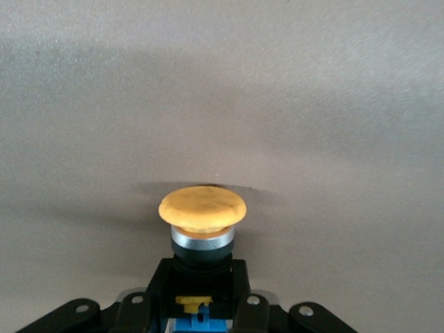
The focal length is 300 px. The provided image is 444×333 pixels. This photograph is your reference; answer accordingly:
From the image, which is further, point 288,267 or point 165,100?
point 288,267

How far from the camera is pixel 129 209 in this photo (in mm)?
160

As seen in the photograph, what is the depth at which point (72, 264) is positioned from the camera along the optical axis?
170mm

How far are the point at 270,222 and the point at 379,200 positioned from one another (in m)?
0.057

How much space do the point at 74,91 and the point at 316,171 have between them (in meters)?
0.124

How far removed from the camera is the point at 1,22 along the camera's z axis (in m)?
0.136

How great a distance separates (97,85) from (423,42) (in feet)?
0.489

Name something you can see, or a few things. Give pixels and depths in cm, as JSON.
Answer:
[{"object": "orange cap", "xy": [202, 207], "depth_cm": 12.8}]

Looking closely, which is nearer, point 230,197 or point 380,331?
point 230,197

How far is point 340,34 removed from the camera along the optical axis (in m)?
0.135

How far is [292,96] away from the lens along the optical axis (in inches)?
5.61

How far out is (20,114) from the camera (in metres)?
0.147

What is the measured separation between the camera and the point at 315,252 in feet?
0.541

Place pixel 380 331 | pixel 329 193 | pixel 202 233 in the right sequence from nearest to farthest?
1. pixel 202 233
2. pixel 329 193
3. pixel 380 331

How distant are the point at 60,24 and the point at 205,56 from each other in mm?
66

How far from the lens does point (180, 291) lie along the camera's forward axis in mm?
132

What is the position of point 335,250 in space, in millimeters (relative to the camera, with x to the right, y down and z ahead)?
(62, 46, 164)

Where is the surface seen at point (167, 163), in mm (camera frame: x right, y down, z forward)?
(-28, -2, 153)
